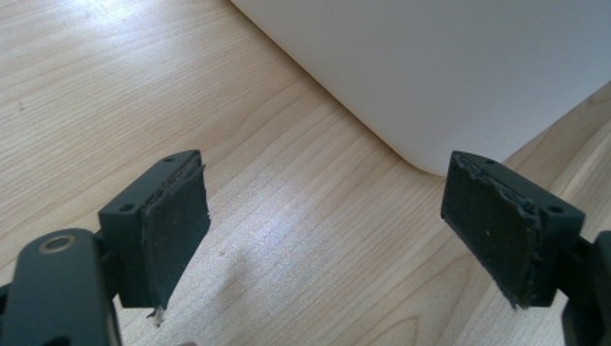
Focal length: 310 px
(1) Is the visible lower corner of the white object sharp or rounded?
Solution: The corner is rounded.
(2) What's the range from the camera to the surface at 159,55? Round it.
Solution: approximately 8 inches
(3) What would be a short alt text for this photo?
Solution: Open gripper above a wood-grain surface
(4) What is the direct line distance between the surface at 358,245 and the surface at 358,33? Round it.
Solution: approximately 4 inches
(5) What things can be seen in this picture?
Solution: There are two dark gripper fingers, a smooth white object and a light wood-grain surface.
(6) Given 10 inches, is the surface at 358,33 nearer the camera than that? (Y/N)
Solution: Y
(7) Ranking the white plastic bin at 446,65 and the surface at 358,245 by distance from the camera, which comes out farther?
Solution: the surface at 358,245
